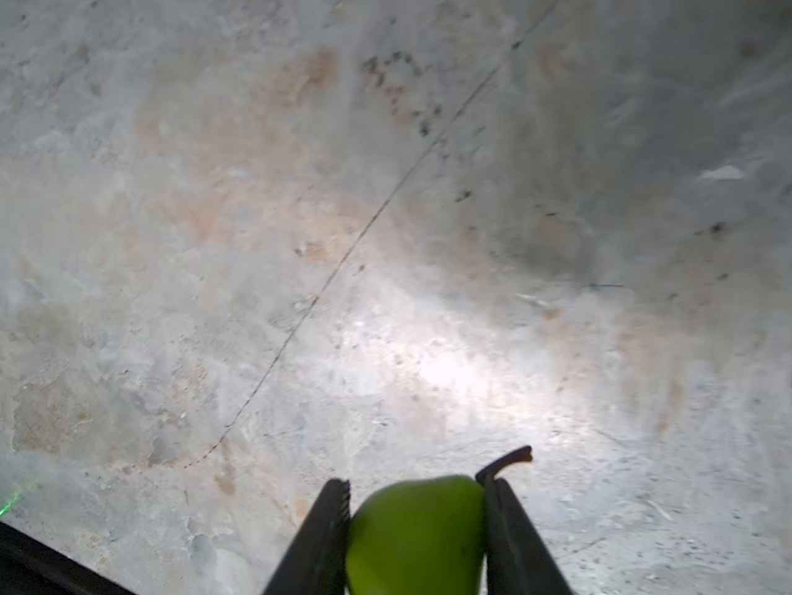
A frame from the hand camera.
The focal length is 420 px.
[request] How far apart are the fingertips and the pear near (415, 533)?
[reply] 0.4 inches.
